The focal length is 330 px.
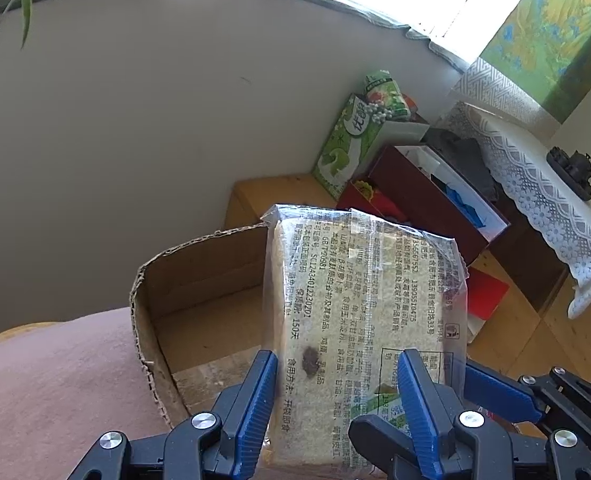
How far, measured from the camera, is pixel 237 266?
0.742ft

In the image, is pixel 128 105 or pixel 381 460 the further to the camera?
pixel 128 105

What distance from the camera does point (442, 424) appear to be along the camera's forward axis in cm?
6.8

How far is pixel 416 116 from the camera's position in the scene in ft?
2.396

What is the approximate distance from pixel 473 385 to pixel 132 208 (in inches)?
25.17

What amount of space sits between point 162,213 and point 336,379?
0.629m

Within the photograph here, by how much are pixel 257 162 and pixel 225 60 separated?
0.270 metres

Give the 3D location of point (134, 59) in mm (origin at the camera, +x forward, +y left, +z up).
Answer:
(390, 246, 272)

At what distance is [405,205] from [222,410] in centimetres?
68.4

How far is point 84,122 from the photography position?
0.409 meters

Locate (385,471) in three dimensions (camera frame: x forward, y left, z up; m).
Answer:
(0.086, -0.028, -0.077)

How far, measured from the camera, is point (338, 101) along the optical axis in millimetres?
690

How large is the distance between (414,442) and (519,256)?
4.444 ft

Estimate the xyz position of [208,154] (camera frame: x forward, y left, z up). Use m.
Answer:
(0.618, 0.175, 0.171)

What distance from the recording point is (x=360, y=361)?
0.117 m

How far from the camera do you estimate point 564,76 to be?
994 mm

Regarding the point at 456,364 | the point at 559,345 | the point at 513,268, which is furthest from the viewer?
the point at 513,268

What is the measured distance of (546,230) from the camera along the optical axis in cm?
74.1

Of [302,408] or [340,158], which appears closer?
[302,408]

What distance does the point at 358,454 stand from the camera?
3.96 inches

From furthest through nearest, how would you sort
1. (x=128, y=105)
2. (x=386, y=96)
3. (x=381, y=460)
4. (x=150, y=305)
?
(x=386, y=96)
(x=128, y=105)
(x=150, y=305)
(x=381, y=460)

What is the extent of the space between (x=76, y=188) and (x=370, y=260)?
0.555 metres
